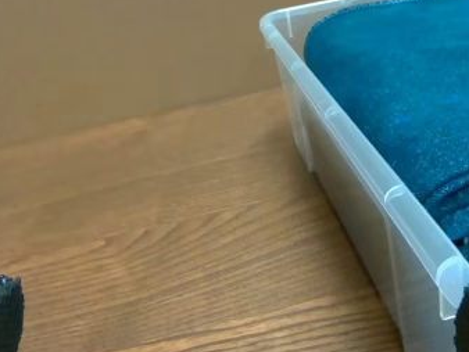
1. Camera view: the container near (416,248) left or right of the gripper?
right
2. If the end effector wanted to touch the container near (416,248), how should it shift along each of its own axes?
6.4 centimeters to the right / 3.2 centimeters down / 5.6 centimeters forward
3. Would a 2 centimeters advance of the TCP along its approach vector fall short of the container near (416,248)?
Yes
